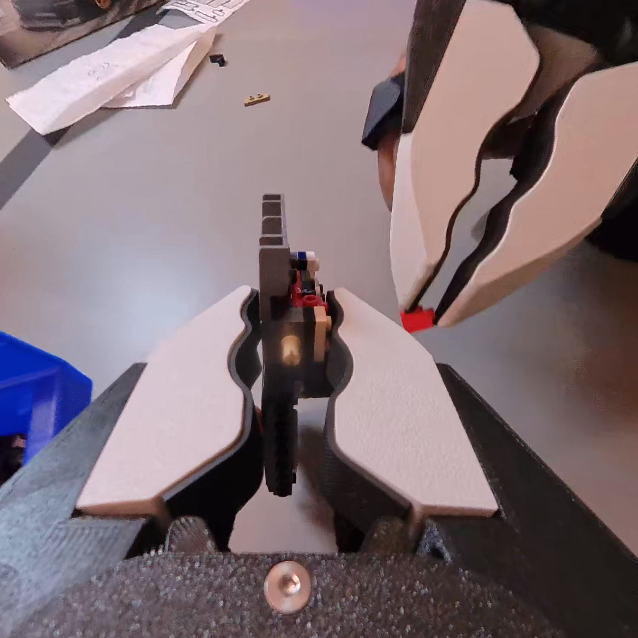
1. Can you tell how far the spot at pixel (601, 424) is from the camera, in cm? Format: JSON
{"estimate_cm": 19.8}
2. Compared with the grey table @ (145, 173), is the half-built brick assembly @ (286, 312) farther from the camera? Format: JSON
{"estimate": false}
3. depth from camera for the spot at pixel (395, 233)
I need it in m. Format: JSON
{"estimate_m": 0.131}
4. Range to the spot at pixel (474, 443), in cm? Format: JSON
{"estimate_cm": 7.5}
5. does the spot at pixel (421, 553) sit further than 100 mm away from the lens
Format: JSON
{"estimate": false}
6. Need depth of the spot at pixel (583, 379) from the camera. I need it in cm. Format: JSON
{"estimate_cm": 21.0}
